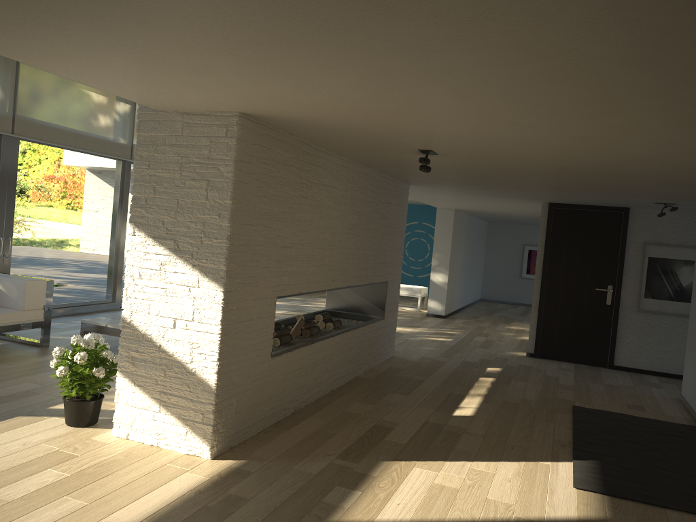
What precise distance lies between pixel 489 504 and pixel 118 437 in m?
2.17

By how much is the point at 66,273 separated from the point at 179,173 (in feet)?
16.0

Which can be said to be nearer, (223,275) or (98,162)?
(223,275)

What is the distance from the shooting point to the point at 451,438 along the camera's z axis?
13.6ft

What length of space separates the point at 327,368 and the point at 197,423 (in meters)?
1.69

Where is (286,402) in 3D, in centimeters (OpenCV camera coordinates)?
(-43, 106, 426)

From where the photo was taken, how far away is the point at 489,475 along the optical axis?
3534mm

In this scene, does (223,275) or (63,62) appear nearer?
(63,62)

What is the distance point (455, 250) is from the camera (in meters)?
11.0

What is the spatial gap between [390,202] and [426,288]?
5.84m

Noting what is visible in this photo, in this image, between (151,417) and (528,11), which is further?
(151,417)

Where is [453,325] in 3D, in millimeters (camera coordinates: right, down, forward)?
(1718, 1189, 9859)

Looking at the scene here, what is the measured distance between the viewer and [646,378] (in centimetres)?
686

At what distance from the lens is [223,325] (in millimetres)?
3385

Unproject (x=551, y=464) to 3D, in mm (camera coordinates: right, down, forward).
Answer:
(1287, 1336, 3810)

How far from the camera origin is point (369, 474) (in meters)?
3.39

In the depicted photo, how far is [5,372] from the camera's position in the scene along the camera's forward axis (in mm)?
4792

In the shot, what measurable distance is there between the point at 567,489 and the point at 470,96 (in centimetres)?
231

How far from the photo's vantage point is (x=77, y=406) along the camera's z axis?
368 centimetres

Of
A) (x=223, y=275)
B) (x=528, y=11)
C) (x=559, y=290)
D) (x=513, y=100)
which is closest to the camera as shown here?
(x=528, y=11)

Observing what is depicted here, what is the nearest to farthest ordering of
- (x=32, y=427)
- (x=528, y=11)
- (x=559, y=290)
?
(x=528, y=11), (x=32, y=427), (x=559, y=290)

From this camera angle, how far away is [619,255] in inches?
284

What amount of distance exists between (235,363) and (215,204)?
942 mm
